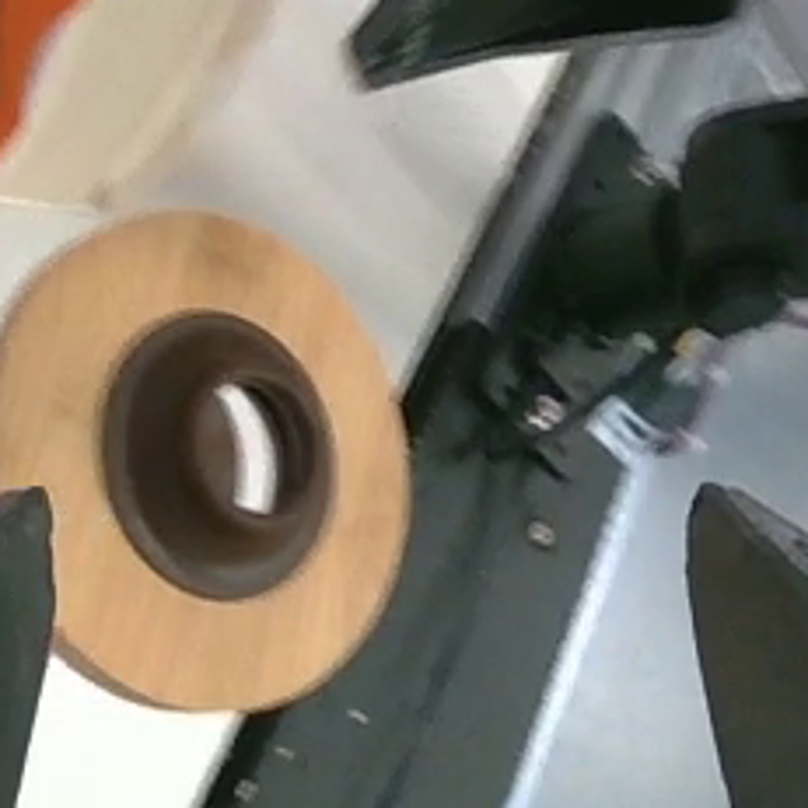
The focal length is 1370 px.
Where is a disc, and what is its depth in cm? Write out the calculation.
Pixel: (183, 379)
Endpoints: (75, 245), (322, 680)
Span in the image = sqrt((322 - 75)^2 + (680 - 245)^2) = 500 px
Actual span ≈ 11.9 cm
Distance = focal length * actual span / span in the image = 1370 * 11.9 / 500 = 32.6 cm
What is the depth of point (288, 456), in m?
0.339
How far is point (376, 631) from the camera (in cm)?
53.9
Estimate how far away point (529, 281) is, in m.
0.639
